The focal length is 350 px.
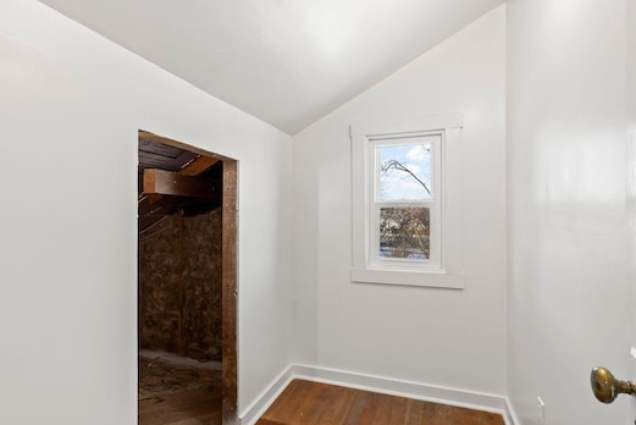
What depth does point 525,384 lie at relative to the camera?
1.84m

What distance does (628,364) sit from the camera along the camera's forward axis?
2.28 ft

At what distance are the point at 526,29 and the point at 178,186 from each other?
7.42ft

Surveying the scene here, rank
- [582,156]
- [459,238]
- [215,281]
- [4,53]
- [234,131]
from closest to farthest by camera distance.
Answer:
[4,53] < [582,156] < [234,131] < [459,238] < [215,281]

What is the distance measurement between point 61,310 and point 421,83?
2.42 meters

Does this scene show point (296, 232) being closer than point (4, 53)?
No

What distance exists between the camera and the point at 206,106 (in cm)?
176

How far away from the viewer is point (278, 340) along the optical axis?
8.42 feet

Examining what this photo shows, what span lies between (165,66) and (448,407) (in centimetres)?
261

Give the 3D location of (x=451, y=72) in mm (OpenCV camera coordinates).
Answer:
(902, -953, 2448)

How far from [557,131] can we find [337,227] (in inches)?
61.8

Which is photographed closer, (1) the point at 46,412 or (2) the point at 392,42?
(1) the point at 46,412

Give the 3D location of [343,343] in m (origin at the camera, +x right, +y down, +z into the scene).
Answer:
(0.19, 1.00, 2.66)

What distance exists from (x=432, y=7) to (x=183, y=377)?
10.3 feet

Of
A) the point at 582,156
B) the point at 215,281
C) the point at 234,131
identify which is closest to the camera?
the point at 582,156

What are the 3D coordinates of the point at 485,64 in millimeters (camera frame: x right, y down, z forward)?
(1097, -977, 2377)

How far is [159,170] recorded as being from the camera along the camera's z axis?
2334 mm

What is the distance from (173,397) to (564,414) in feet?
7.68

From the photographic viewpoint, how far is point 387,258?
2669 mm

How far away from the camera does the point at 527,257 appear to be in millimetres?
1798

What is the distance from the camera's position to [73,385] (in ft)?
3.55

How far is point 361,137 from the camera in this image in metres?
2.61
